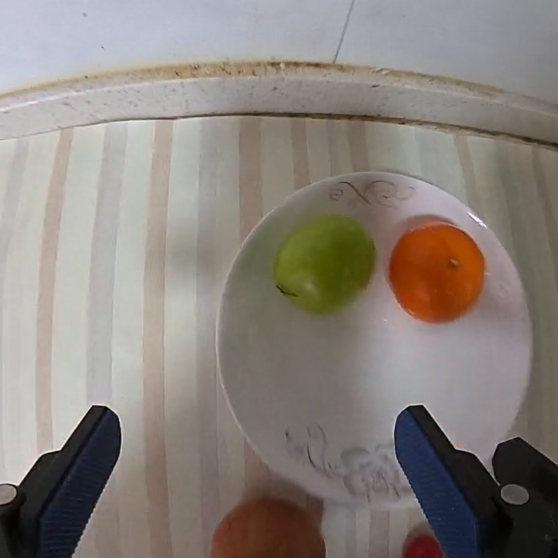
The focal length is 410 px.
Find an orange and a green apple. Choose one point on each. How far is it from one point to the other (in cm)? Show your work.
Orange: pixel (435, 272), depth ≈ 22.1 cm
Green apple: pixel (325, 263), depth ≈ 21.7 cm
Difference in the image plane ≈ 6.7 cm
Depth difference = 22.1 - 21.7 = 0.4 cm
Distance = √(difference in the image plane² + depth difference²) = √(6.7² + 0.4²) = 6.7 cm
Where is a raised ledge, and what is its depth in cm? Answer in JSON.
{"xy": [253, 94], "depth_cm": 27.1}
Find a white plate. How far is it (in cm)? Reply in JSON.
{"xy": [374, 392], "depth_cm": 25.1}
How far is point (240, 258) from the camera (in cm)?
23.7
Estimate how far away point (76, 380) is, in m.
0.250
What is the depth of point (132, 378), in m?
0.252
